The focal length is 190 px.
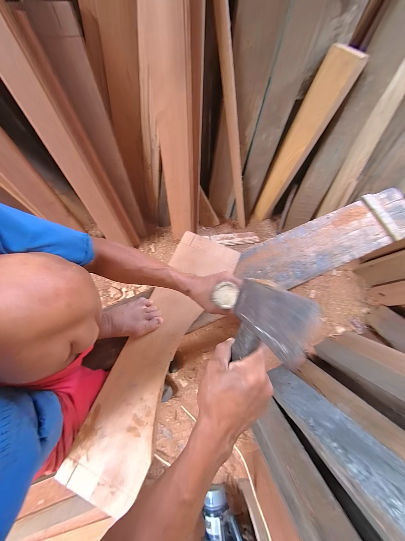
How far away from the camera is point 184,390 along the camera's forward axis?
108.5 cm

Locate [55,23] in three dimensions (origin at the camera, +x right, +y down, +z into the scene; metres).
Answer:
(-0.320, -0.536, 0.405)

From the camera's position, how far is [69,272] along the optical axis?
8.38 inches

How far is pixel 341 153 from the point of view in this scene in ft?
2.621

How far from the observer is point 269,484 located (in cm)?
85.1

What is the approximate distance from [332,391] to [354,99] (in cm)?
120.2

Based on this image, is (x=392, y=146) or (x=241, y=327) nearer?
(x=241, y=327)

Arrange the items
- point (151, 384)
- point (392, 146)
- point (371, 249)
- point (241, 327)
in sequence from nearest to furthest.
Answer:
point (241, 327), point (151, 384), point (371, 249), point (392, 146)

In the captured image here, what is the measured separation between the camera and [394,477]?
1.582 ft

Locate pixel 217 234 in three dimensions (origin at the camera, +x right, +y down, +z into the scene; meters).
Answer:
(0.080, -0.200, 1.027)

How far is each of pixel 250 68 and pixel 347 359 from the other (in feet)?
4.121

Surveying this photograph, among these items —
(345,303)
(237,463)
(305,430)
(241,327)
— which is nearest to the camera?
(241,327)

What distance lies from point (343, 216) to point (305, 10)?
0.594m

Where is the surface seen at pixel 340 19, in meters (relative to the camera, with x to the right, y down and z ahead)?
(0.407, -0.736, 0.548)

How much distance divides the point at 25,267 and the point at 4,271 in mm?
15

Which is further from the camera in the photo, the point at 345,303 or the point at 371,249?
the point at 345,303

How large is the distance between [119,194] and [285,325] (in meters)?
0.791

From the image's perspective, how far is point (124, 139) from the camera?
0.726 m

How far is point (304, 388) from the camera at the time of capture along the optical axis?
0.853m

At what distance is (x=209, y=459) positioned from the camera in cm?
21.1

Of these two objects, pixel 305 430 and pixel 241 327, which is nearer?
pixel 241 327

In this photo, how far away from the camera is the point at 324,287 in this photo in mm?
1162

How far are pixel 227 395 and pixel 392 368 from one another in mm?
1003
